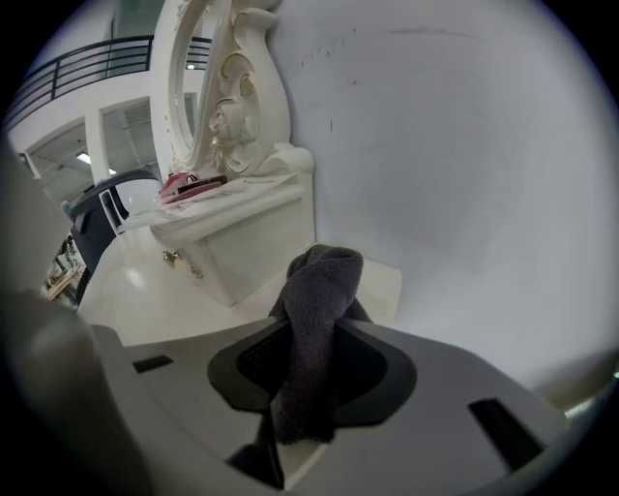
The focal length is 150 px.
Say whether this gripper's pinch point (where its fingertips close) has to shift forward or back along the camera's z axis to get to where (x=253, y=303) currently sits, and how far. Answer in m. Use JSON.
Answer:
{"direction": "forward", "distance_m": 0.026}

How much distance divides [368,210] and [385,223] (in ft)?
0.07

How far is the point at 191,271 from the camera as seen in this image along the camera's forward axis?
0.382ft

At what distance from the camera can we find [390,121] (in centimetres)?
9.8

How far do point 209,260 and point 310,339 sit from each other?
0.306 feet

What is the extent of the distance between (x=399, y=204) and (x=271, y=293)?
155mm

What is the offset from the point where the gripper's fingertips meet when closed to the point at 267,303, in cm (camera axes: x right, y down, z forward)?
(-3.8, 0.1, 2.5)

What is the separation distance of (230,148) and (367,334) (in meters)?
0.26

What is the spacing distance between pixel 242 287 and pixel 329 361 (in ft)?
0.33

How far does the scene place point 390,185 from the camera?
12.4 centimetres

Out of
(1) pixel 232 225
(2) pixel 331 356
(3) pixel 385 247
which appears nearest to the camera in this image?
(2) pixel 331 356

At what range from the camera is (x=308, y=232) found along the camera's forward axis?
0.20 meters

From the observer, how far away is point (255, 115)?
120mm

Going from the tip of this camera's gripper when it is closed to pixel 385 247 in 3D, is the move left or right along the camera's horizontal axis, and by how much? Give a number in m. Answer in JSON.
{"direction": "right", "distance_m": 0.087}

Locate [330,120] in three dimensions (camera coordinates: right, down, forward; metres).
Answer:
(0.017, -0.133, 0.124)

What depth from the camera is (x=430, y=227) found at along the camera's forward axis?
11.7 centimetres

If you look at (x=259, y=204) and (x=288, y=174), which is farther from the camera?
(x=288, y=174)

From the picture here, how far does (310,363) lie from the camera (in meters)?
0.08

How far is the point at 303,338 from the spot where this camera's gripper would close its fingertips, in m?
0.03

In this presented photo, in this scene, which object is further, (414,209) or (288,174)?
(288,174)

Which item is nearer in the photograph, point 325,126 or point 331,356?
point 331,356

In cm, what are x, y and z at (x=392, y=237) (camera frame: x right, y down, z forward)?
(8.4, -1.0, 14.5)

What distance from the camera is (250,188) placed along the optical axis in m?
0.12

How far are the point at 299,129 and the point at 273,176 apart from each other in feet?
0.23

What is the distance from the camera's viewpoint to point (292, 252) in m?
0.18

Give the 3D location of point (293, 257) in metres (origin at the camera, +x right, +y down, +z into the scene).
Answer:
(-0.026, 0.012, 0.185)

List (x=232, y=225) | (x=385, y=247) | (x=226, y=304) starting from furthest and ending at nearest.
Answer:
(x=385, y=247), (x=226, y=304), (x=232, y=225)
